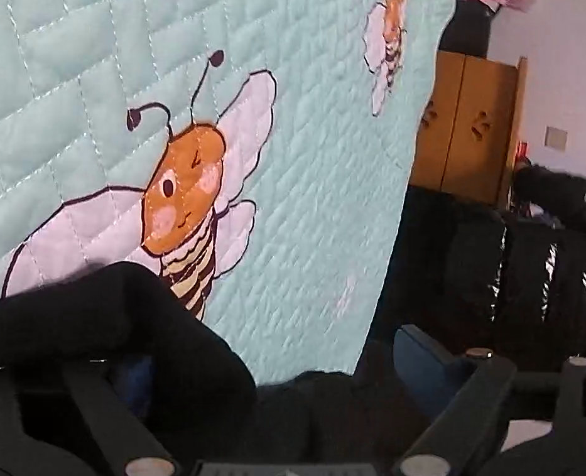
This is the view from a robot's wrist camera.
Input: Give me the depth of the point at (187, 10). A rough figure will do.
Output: Roughly 13 centimetres
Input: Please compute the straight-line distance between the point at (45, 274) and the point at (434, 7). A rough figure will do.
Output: Roughly 63 centimetres
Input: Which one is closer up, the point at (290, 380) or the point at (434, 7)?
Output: The point at (290, 380)
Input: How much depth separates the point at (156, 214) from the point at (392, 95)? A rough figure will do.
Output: Roughly 31 centimetres
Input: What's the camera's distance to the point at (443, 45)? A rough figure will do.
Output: Roughly 119 centimetres
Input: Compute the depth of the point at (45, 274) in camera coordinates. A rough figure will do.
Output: Roughly 11 centimetres
